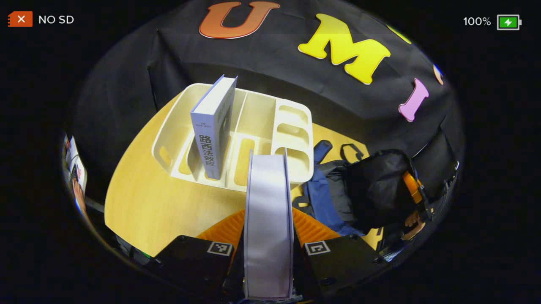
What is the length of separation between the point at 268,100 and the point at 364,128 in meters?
0.580

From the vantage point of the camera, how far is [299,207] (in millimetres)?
360

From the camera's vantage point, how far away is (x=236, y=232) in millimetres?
88

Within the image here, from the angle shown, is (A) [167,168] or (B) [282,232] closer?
(B) [282,232]

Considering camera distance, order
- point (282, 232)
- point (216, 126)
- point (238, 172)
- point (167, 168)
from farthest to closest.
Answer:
point (238, 172) > point (167, 168) > point (216, 126) > point (282, 232)

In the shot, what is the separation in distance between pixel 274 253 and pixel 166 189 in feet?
1.096

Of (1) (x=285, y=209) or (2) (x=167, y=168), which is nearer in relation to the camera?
(1) (x=285, y=209)

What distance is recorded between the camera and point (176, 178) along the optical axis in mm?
291

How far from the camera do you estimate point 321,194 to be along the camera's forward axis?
368mm

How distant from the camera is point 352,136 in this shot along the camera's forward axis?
65.7 cm

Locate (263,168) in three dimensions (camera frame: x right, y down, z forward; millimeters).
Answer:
(-7, 18, 140)

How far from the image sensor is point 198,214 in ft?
0.872

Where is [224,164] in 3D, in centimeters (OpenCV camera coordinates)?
(-13.5, 3.6, 37.6)

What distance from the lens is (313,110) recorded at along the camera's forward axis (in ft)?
1.803

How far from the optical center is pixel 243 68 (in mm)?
420

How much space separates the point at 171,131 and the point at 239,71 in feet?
1.249

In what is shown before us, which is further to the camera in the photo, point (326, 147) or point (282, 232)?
point (326, 147)

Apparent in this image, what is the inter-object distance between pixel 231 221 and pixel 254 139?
365 mm

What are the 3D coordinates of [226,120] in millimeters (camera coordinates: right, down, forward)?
(-96, -83, 277)

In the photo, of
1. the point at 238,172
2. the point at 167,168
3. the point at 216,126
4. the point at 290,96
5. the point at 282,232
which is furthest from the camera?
the point at 290,96

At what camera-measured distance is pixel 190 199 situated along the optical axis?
0.280 m

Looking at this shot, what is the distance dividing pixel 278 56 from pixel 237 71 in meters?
0.177

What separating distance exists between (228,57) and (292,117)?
397mm
